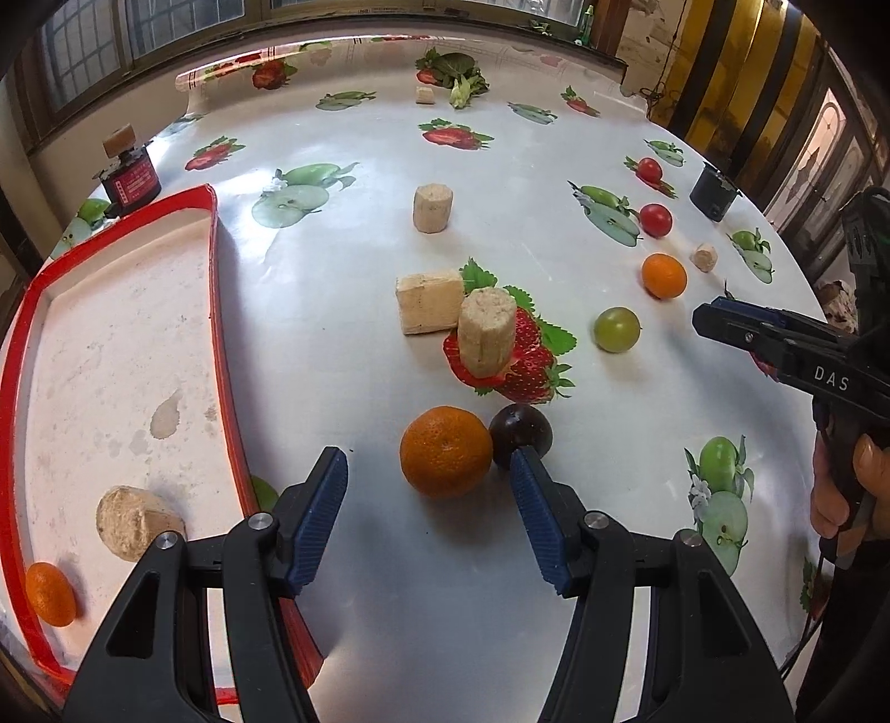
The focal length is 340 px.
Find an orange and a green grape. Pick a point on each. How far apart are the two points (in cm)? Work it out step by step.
Orange: at (446, 445), depth ≈ 11.6 cm
Green grape: at (616, 327), depth ≈ 16.6 cm
Offset across the image ≈ 10.7 cm
Depth offset = 16.6 − 11.6 = 5.0 cm
Straight-line distance = √(offset across the image² + depth offset²) = √(10.7² + 5.0²) = 11.8 cm
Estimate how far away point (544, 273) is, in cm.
20.4
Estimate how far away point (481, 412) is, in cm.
15.6
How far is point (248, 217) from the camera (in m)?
0.215
